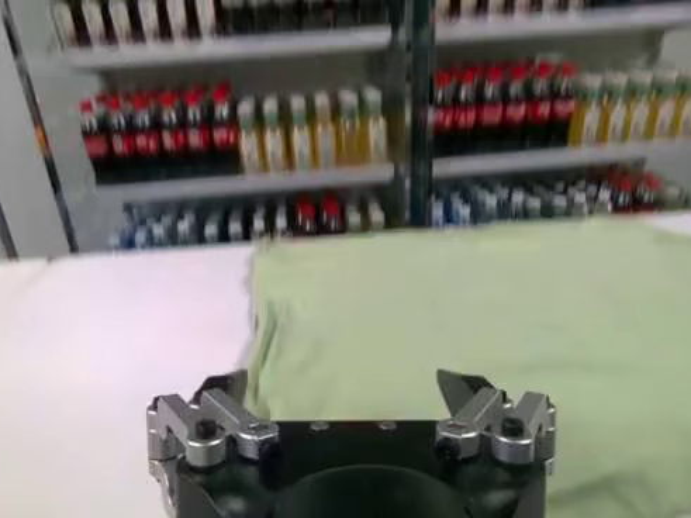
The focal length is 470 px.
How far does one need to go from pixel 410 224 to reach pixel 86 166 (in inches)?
38.17

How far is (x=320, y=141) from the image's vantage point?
1.349 metres

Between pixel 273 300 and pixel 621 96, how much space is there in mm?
1365

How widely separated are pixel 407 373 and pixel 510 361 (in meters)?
0.089

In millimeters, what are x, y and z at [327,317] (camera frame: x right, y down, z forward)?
(-19, 59, 471)

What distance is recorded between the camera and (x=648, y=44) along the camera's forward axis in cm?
170.3

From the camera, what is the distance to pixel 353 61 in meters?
1.562

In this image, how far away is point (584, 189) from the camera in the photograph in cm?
157.5

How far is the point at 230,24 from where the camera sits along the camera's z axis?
1243 millimetres

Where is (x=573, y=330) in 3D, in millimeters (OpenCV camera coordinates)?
(209, 65, 438)

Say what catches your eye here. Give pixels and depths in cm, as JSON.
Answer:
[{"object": "shirt", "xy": [498, 324], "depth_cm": 45.3}, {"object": "table", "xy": [34, 352], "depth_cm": 43.1}]

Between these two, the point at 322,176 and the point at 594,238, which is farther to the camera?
the point at 322,176

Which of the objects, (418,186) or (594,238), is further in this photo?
(418,186)

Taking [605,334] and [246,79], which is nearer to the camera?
[605,334]

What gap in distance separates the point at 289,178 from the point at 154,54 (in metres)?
0.487

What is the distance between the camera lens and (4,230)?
190.8 centimetres

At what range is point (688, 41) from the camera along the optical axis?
1.605m

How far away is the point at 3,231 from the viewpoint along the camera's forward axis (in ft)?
6.255
